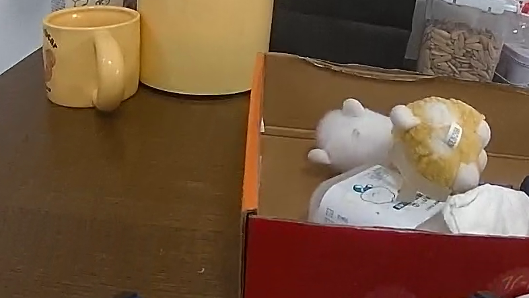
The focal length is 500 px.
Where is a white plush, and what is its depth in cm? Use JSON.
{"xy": [352, 133], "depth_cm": 34.0}
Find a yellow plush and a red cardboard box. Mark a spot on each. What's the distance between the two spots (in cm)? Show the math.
Yellow plush: pixel (438, 137), depth ≈ 26.9 cm
Red cardboard box: pixel (311, 280), depth ≈ 20.9 cm
Offset across the image ≈ 9.5 cm
Depth offset = 26.9 - 20.9 = 6.0 cm
Straight-line distance = √(offset across the image² + depth offset²) = √(9.5² + 6.0²) = 11.2 cm
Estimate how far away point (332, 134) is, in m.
0.35
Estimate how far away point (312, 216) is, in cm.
28.2
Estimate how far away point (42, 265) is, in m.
0.25
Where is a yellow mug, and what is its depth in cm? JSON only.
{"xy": [91, 48], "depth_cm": 39.7}
